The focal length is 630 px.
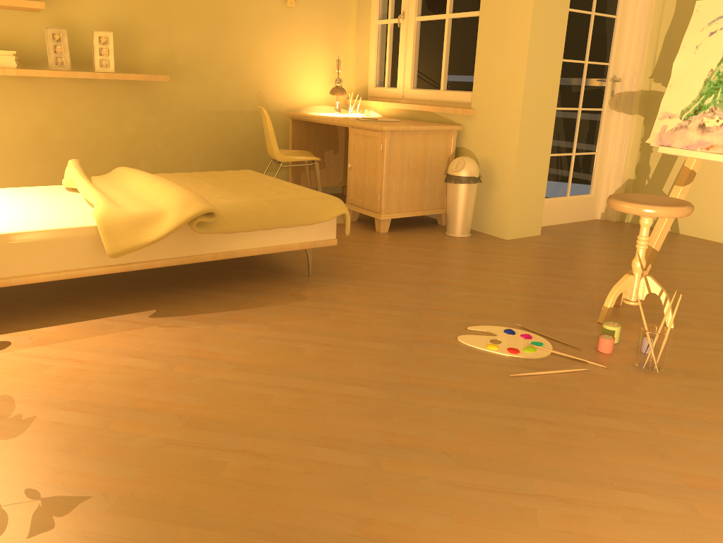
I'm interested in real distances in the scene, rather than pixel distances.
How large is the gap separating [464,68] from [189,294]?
2.79 m

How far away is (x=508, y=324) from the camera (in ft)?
8.96

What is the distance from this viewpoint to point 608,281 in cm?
342

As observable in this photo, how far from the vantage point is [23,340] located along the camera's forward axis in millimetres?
2364

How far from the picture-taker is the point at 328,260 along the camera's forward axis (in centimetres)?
359

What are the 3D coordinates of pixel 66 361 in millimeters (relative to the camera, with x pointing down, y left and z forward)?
(318, 1042, 2209)

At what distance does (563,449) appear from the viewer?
5.91 feet

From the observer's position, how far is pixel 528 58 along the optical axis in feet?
12.9

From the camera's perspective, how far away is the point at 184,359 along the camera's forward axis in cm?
226

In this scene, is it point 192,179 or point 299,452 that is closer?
point 299,452

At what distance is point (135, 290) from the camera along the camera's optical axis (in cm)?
296

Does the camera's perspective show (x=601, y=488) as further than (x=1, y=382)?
No

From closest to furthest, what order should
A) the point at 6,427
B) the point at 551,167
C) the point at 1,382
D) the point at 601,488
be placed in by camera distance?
1. the point at 601,488
2. the point at 6,427
3. the point at 1,382
4. the point at 551,167

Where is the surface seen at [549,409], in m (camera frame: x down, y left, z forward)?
(0.45, -0.61, 2.02)

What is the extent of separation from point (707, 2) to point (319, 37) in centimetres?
309

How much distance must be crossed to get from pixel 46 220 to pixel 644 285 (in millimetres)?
2595

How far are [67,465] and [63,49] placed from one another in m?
3.37

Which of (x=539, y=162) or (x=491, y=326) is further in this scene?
(x=539, y=162)

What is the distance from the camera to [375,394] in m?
2.07

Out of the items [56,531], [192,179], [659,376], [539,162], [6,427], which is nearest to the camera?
[56,531]

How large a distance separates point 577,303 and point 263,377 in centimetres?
166

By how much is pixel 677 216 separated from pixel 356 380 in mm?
1509

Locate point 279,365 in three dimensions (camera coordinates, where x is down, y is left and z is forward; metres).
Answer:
(0.34, 0.29, 2.25)
